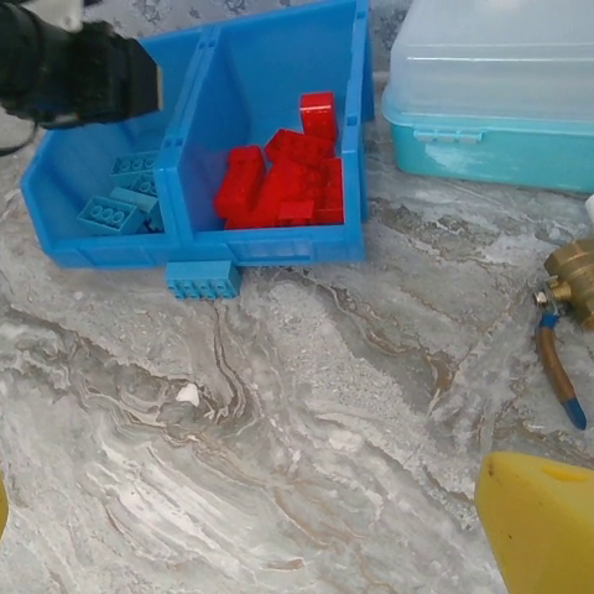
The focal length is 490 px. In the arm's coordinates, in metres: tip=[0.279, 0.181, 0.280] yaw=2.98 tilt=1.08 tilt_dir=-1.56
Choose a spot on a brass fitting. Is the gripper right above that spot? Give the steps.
Brass fitting: pixel (587, 281)
Where the gripper would land: (370, 582)
Gap right in the picture ≈ 0.175 m
Gap up in the picture ≈ 0.167 m
Picture right, in the arm's axes = (cos(yaw), sin(yaw)) = (cos(2.98), sin(2.98)) = (-0.987, 0.161)
Picture up, in the arm's axes = (-sin(yaw), cos(yaw)) = (-0.161, -0.987)
Move = gap right × picture right + gap up × picture up = 0.175 × (-0.987, 0.161) + 0.167 × (-0.161, -0.987) = (-0.200, -0.137) m
Target = tip + move = (0.279, 0.181) + (-0.200, -0.137) = (0.079, 0.044) m
Length of the move = √((-0.200)² + (-0.137)²) = 0.242 m
Lined up (within 0.02 m)? 0.242 ≥ 0.02, so no
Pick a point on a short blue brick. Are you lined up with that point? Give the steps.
Short blue brick: pixel (191, 279)
Where the gripper would land: (370, 582)
Gap right in the picture ≈ -0.112 m
Gap up in the picture ≈ 0.236 m
Picture right, in the arm's axes = (cos(yaw), sin(yaw)) = (cos(2.98), sin(2.98)) = (-0.987, 0.161)
Picture up, in the arm's axes = (-sin(yaw), cos(yaw)) = (-0.161, -0.987)
Move = gap right × picture right + gap up × picture up = -0.112 × (-0.987, 0.161) + 0.236 × (-0.161, -0.987) = (0.073, -0.251) m
Target = tip + move = (0.279, 0.181) + (0.073, -0.251) = (0.352, -0.070) m
Length of the move = √(0.073² + (-0.251)²) = 0.261 m
Lined up (within 0.02 m)? 0.261 ≥ 0.02, so no
